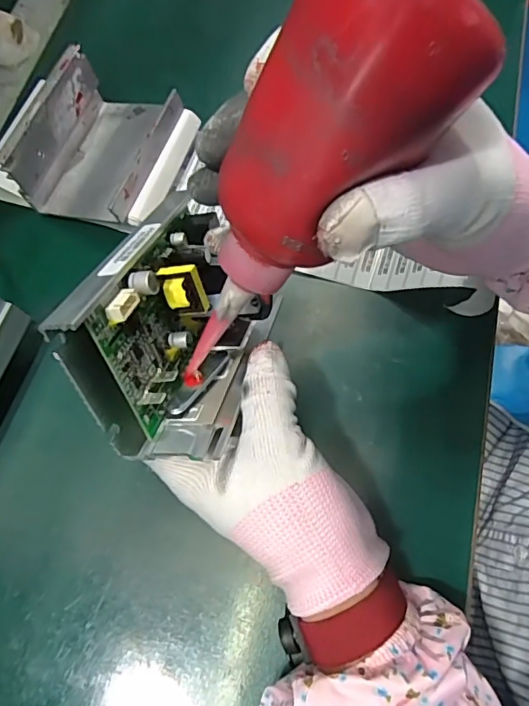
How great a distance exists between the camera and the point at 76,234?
38.0cm

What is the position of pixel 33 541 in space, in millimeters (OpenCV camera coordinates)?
(-135, 111, 297)

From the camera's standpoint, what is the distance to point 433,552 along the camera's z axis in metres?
0.28

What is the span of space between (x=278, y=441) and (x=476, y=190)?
126 mm

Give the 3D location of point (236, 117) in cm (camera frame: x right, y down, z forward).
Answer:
(-1.0, -8.5, 19.1)

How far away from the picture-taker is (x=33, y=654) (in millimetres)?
273

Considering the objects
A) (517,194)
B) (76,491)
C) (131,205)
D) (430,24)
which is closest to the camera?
(430,24)

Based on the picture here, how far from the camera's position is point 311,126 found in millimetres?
153

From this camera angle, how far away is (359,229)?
16.9cm

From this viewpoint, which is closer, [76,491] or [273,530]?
[273,530]

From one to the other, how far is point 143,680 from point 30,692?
2.38 inches

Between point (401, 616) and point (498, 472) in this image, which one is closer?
point (401, 616)

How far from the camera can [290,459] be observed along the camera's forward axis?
21.8cm

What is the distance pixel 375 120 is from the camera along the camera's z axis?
5.91 inches

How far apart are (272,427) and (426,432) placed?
0.12 meters

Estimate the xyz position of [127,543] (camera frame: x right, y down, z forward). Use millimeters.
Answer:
(-79, 111, 293)

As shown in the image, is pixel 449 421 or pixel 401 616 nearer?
pixel 401 616

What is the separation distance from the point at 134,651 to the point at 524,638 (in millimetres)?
248

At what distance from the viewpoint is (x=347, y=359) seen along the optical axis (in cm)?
33.0

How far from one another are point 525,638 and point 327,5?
0.37m

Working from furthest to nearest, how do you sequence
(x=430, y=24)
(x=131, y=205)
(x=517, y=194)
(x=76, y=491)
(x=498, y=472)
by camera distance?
1. (x=498, y=472)
2. (x=131, y=205)
3. (x=76, y=491)
4. (x=517, y=194)
5. (x=430, y=24)

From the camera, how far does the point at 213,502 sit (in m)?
0.23

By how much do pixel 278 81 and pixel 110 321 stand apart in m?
0.11
